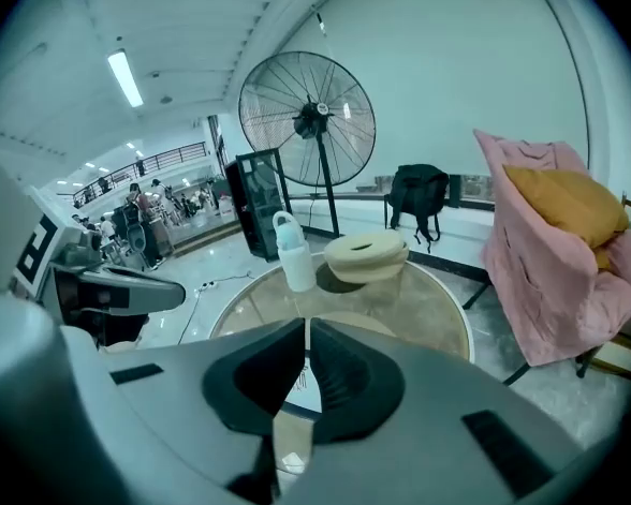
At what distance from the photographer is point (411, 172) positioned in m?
0.93

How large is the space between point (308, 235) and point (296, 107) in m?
1.51

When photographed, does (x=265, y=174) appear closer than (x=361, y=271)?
No

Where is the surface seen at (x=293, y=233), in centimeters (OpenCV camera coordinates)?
(-5.3, -4.7, 38.7)

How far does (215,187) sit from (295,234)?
155.42 inches

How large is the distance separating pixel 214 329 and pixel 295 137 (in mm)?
981

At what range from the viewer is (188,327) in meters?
1.06

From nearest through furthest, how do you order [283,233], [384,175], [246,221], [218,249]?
[283,233] → [384,175] → [246,221] → [218,249]

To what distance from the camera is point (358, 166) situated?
2.598 ft

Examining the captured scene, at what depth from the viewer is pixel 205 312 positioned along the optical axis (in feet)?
3.94

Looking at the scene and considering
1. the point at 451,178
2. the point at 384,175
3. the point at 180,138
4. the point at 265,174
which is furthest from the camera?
the point at 180,138

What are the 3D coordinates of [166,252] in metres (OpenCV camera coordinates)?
(-2.998, 0.040, 2.593)

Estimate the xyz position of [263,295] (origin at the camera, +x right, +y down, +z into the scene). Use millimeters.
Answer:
(-178, 149, 537)

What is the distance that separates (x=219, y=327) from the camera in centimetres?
39.1

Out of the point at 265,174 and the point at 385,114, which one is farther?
the point at 265,174

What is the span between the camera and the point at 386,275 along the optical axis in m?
0.42

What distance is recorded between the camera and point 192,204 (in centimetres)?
404.3

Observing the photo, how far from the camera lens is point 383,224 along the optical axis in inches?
48.95

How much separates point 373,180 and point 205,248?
2862mm

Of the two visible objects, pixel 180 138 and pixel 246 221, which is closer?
pixel 246 221

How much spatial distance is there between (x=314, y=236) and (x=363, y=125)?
1451 mm

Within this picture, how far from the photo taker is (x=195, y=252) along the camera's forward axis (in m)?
2.52

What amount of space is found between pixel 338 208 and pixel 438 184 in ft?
2.98
